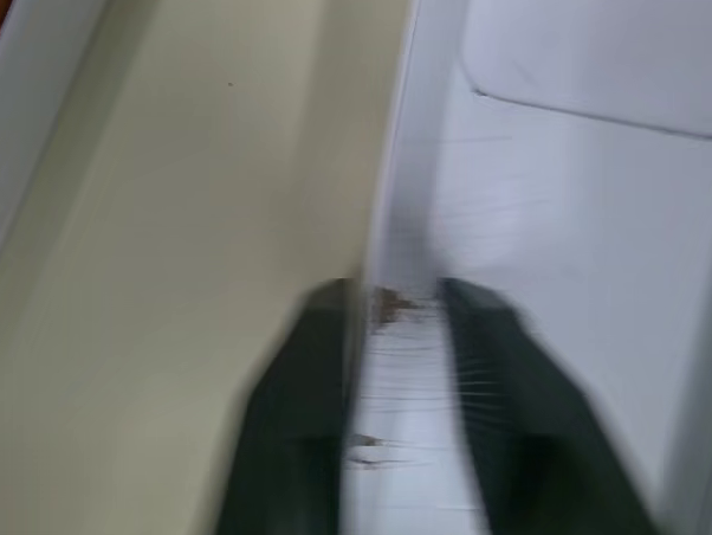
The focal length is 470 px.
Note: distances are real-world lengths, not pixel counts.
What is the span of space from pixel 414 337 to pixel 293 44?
0.076 metres

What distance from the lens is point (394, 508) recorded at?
9.7cm

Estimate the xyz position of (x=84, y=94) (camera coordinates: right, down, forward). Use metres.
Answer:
(-0.064, -0.041, 0.108)

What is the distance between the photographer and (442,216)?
103 millimetres

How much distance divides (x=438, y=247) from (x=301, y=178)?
0.120 ft

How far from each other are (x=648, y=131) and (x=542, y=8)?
3.7cm

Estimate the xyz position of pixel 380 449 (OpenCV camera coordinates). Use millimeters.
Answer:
(5, 37, 96)

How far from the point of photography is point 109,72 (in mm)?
109

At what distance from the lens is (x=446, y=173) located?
10.3 cm

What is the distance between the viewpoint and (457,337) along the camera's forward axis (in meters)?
0.086

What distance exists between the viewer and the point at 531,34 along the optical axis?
0.336 ft

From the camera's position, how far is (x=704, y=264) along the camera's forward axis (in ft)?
0.351

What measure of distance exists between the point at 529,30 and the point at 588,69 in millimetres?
16

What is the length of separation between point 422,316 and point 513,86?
5.5 cm

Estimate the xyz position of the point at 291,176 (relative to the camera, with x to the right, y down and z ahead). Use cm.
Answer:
(-1.5, -2.2, 11.2)

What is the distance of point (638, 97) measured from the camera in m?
0.104

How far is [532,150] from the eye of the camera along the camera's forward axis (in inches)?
4.12
